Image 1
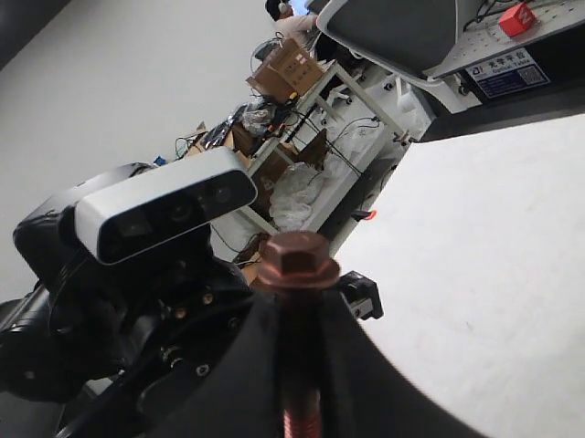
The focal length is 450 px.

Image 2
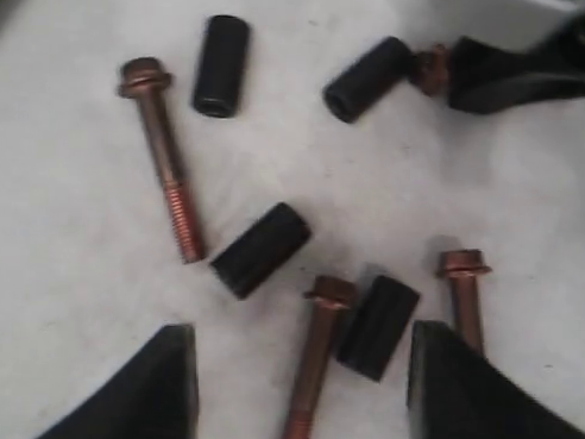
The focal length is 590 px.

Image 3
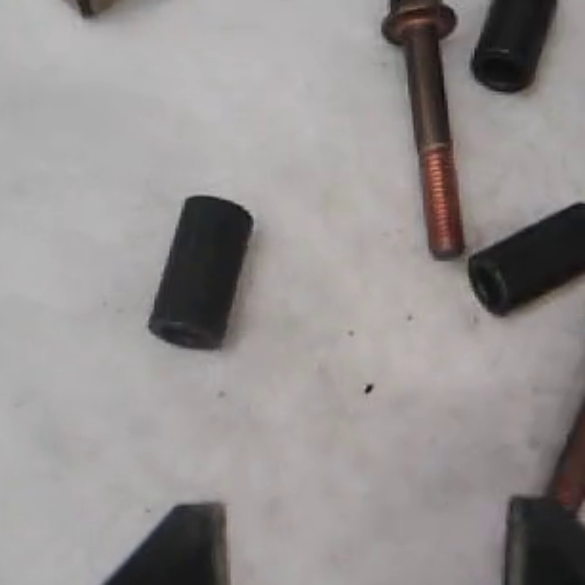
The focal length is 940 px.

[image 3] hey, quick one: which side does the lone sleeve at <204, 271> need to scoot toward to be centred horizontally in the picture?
right
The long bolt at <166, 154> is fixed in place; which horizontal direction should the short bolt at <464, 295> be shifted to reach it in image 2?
left
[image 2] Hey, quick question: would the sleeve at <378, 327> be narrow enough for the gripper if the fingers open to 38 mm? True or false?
true
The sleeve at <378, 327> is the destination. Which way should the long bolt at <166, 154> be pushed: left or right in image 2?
right
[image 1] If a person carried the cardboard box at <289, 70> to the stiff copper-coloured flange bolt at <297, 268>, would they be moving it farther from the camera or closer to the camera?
closer
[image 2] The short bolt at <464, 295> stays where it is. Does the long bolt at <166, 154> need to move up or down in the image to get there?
down
